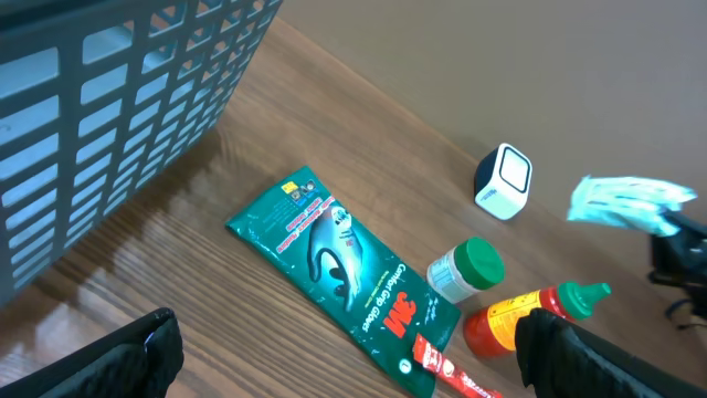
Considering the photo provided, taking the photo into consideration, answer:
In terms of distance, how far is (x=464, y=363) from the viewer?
452mm

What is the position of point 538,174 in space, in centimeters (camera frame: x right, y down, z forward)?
(40.4, -5.7, 78.7)

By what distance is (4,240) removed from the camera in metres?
0.195

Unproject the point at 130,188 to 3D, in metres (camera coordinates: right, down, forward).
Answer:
(-0.207, -0.010, 0.329)

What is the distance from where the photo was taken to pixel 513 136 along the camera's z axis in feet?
2.449

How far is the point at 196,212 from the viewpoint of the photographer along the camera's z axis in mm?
379

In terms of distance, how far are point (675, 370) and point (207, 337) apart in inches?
35.90

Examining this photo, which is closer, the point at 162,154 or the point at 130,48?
the point at 130,48

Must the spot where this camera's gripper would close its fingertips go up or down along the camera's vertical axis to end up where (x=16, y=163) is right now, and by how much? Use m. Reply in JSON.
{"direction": "up", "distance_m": 0.050}

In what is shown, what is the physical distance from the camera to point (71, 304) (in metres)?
0.280

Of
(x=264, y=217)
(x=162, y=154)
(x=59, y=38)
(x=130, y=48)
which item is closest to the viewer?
(x=59, y=38)

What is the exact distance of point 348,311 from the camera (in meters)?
0.392

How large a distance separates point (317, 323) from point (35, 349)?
228 mm

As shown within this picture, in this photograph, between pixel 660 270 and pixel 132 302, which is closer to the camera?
pixel 132 302

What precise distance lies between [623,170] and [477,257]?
51.0 centimetres

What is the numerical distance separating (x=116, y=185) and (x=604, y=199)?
54.1cm

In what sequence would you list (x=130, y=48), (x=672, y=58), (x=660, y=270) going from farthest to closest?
(x=672, y=58)
(x=660, y=270)
(x=130, y=48)

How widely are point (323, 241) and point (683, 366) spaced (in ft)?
2.809

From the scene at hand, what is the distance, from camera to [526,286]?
0.620 metres

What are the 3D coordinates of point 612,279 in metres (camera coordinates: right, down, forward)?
(0.593, 0.183, 0.818)

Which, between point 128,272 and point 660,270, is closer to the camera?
point 128,272

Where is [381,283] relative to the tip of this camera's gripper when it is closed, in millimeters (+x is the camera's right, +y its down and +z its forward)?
(33, 68, 340)

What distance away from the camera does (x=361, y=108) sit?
2.182ft

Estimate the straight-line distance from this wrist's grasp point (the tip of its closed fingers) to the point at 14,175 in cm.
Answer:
17.4

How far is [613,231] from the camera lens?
0.837 m

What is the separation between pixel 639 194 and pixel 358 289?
369 millimetres

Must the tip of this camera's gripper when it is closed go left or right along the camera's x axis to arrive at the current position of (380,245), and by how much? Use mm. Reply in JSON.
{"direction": "right", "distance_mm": 34}
